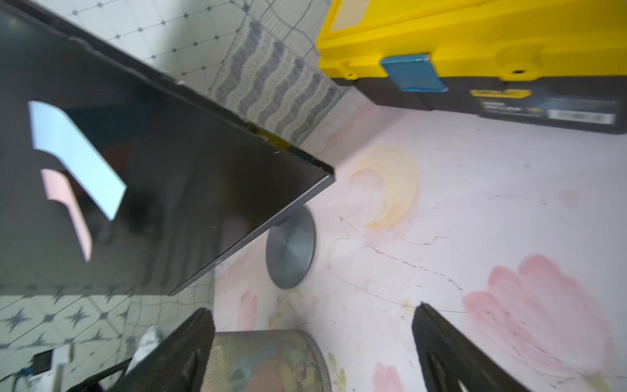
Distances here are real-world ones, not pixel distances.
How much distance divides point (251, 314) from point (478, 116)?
68.3 centimetres

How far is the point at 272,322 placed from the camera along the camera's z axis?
55.2 centimetres

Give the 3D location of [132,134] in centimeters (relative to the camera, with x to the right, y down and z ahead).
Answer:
(-14.1, -4.3, 17.3)

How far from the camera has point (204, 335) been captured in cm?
8.7

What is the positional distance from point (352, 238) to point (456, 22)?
0.33m

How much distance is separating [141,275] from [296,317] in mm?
332

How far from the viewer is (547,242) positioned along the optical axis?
0.23 metres

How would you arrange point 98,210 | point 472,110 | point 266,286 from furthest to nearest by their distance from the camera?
point 266,286
point 472,110
point 98,210

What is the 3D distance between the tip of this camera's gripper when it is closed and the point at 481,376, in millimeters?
58

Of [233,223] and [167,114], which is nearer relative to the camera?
[167,114]

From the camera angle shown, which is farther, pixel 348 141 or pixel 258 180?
pixel 348 141

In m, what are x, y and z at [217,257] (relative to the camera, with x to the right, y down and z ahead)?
(-0.176, 0.116, 0.418)

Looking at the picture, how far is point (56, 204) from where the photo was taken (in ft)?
0.76

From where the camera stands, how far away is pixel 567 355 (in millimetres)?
206

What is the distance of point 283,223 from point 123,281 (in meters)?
0.37

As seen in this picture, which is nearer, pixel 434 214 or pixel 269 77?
pixel 434 214

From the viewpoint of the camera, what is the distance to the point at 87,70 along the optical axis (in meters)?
0.13

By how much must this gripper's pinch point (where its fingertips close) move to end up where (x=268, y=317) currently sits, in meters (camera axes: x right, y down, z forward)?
(-0.111, 0.256, 0.482)

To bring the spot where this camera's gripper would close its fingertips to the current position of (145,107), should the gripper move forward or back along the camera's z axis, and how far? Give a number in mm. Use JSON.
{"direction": "forward", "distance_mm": 61}

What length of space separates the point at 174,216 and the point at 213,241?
0.09 metres

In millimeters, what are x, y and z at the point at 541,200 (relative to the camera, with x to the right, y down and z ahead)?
(265, 9, 250)

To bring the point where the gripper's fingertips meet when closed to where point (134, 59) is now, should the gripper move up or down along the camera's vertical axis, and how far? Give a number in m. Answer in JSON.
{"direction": "up", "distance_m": 0.129}

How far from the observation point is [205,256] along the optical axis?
0.41 m

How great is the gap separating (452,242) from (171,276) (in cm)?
53.8

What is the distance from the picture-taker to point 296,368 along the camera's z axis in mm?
360

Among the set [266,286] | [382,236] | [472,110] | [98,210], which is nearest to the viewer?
[98,210]

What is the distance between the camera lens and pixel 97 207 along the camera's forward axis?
24.4 centimetres
